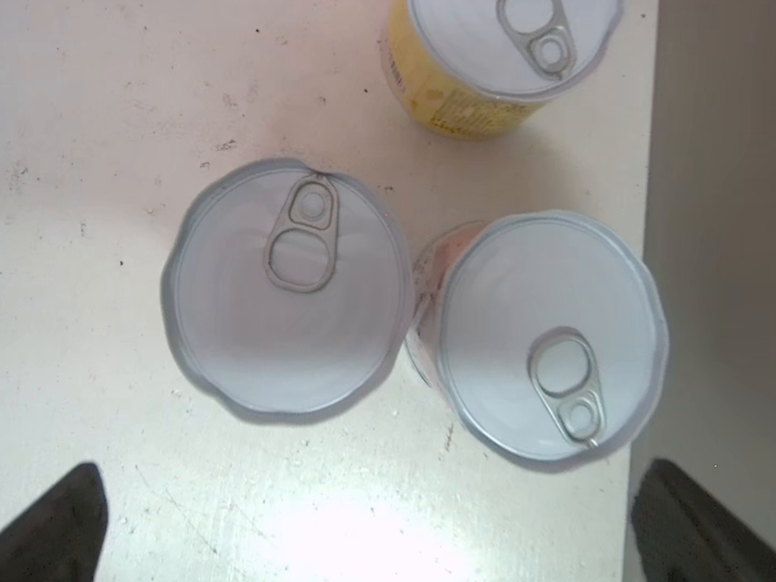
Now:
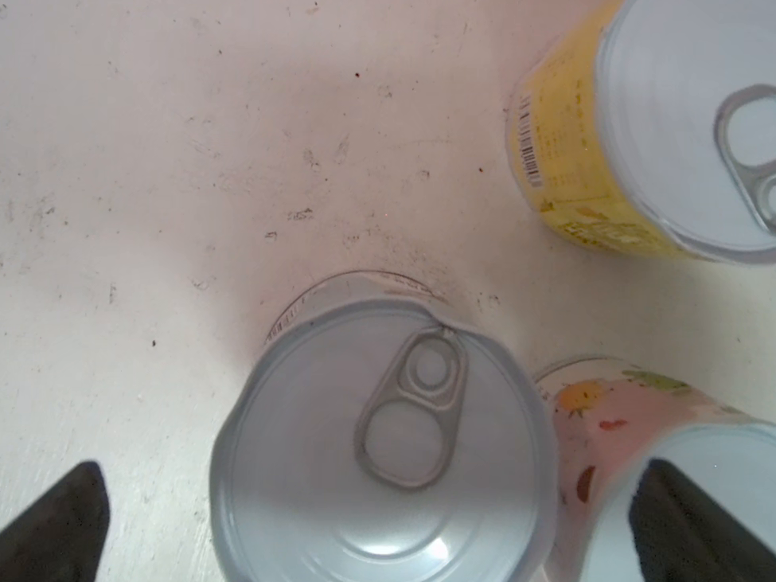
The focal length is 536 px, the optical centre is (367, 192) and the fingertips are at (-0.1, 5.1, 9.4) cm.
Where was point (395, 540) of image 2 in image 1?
[302, 330]
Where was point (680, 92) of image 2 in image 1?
out of view
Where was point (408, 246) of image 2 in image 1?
[316, 157]
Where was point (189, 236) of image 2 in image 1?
[139, 174]
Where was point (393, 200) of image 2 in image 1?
[299, 124]
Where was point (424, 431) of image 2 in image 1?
[313, 250]
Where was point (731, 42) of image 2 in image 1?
out of view
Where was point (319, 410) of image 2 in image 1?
[235, 246]
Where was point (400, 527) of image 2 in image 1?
[305, 320]
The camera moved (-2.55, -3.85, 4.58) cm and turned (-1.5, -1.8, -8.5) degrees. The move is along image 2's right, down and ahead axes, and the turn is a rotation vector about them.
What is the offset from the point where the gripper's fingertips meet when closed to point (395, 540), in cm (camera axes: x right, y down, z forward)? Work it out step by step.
Match in image 1: (302, 330)
Lens distortion: small
With the camera's turn undone = (302, 330) rotated by (1.5, 1.8, 8.5) degrees = (301, 305)
Parallax in y = 305 - 540 = -235 px
Pixels from centre = 305 - 192 = 113 px
Depth = (focal length * move down - pixels from centre * move ahead) / parallax = (536 * (-3.85) - 113 * 4.58) / (-235) = (-2063.6 - 517.54) / (-235) = -2581.14 / (-235) = 11.0 cm
Right of the camera ≈ 0.6 cm
Down from the camera ≈ 6.7 cm
Offset = (right, down, depth) - fingertips = (0.6, 6.7, 11.0) - (-0.1, 5.1, 9.4) = (0.7, 1.6, 1.6) cm
Would the fingertips close on that exact spot? no
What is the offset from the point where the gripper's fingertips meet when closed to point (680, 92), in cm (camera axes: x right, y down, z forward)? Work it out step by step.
Match in image 1: out of view, so can't triangulate
Depth ≈ 12.5 cm
Right of the camera = (x - centre x) * depth / focal length = (680 - 367) * 12.5 / 536 = 7.3 cm
Down from the camera = (y - centre y) * depth / focal length = (92 - 192) * 12.5 / 536 = -2.3 cm
Offset = (right, down, depth) - fingertips = (7.3, -2.3, 12.5) - (-0.1, 5.1, 9.4) = (7.4, -7.4, 3.1) cm
Would the fingertips close on that exact spot? no
